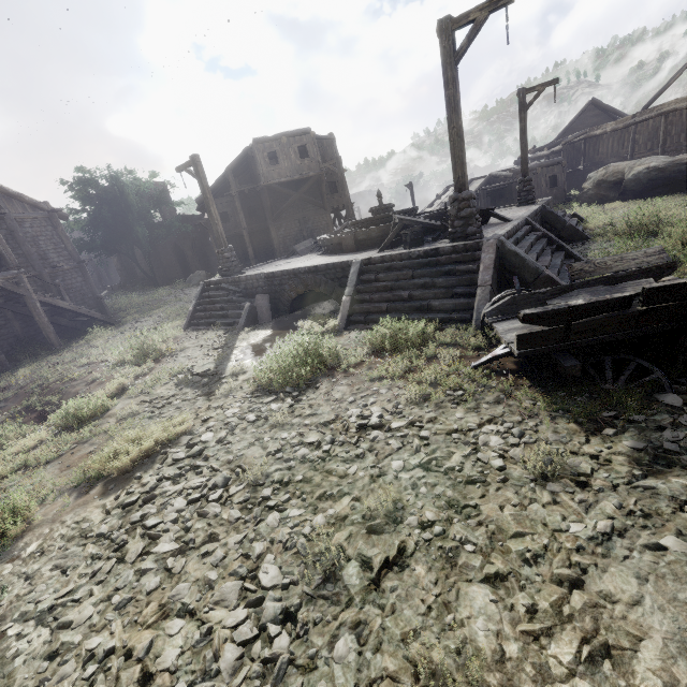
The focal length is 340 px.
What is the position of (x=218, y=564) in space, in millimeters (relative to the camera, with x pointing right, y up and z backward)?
(-1190, -2098, -3268)

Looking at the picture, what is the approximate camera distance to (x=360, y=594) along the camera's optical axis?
274cm

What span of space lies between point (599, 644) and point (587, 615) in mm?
166

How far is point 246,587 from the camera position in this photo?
2.96 metres

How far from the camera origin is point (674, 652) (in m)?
2.03

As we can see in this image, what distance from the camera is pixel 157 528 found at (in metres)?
3.88

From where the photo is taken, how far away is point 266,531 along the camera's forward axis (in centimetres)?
352

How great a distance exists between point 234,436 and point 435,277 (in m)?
6.03

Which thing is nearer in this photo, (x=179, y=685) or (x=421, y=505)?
(x=179, y=685)

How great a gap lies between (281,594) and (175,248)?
146 feet

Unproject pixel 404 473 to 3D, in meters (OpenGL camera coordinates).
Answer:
(0.68, -1.46, -3.86)

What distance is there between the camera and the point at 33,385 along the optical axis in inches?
438

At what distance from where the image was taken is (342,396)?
585 cm

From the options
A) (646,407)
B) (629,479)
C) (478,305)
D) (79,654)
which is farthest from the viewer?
(478,305)

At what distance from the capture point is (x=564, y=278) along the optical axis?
8.51 metres

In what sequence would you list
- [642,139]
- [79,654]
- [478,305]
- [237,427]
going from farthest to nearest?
1. [642,139]
2. [478,305]
3. [237,427]
4. [79,654]

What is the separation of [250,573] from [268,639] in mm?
635

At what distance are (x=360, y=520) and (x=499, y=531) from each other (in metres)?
1.27

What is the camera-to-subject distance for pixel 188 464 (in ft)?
16.3

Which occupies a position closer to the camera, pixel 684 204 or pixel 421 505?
pixel 421 505

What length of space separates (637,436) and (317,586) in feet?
11.7

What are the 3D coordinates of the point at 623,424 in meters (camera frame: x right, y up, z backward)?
(3.09, -0.89, -3.79)

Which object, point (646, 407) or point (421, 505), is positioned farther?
point (646, 407)
